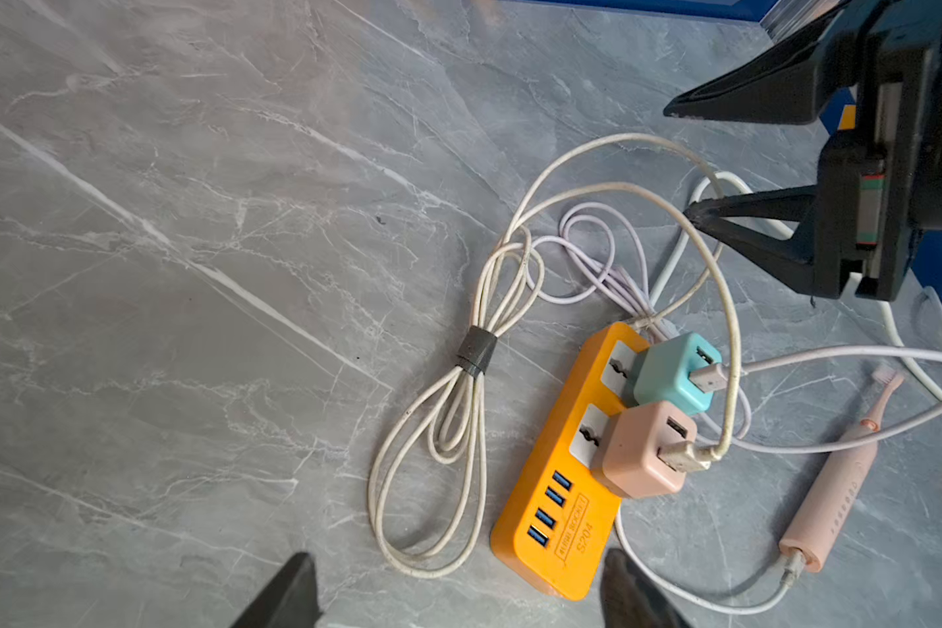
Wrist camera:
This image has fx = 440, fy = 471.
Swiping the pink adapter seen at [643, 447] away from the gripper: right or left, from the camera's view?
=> right
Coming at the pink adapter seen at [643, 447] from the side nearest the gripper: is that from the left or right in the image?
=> left
